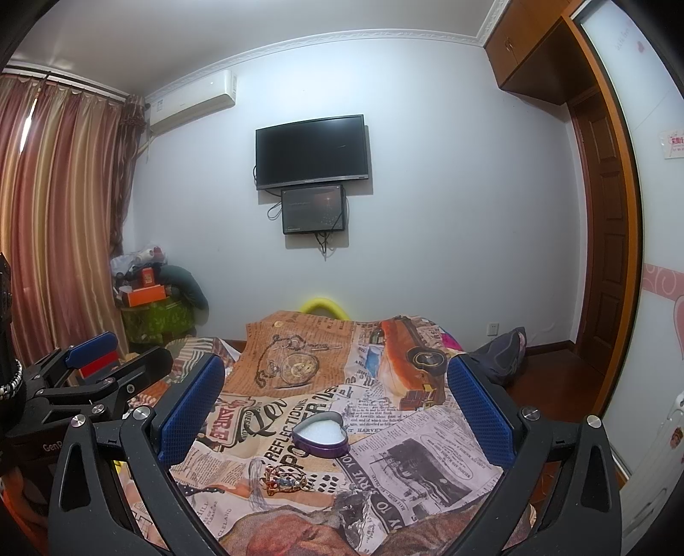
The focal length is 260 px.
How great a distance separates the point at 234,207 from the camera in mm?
1722

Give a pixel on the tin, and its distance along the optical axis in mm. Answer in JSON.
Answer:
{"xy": [321, 436], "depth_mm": 418}

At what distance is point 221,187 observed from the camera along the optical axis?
1.71 m

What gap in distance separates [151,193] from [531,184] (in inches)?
118.68

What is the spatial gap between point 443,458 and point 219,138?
2.16 m

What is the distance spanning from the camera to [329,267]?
170.8 cm

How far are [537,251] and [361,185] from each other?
1351mm

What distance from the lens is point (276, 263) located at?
175.2 centimetres

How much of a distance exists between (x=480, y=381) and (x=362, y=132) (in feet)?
5.50

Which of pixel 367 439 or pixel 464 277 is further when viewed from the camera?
pixel 464 277

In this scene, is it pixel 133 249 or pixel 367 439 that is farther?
pixel 133 249

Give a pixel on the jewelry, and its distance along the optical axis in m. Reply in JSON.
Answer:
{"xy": [284, 474], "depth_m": 0.332}

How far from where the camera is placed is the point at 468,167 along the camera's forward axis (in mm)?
1450

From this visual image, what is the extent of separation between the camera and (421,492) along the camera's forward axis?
0.882 ft

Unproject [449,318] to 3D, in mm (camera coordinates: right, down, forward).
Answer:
(787, 244, 1659)

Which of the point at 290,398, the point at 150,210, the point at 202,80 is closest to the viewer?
the point at 290,398

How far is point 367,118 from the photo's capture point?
1487 mm

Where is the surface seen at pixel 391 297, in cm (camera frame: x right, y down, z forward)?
(37.7, 9.5, 168.7)

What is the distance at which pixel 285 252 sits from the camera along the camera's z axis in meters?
1.73
